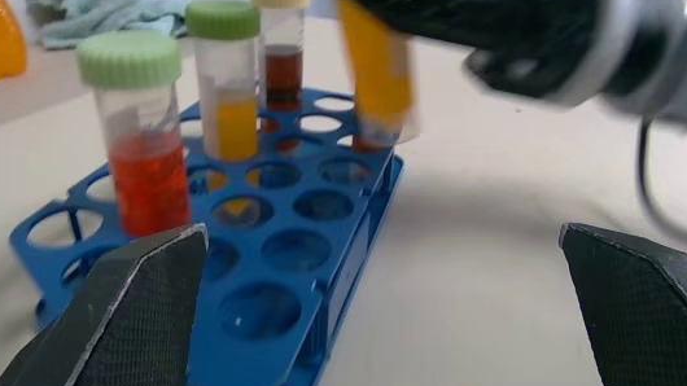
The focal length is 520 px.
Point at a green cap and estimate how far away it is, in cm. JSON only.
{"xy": [136, 58], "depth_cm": 16.9}
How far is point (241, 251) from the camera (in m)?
0.199
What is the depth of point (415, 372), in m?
0.207
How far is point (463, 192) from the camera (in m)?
0.333
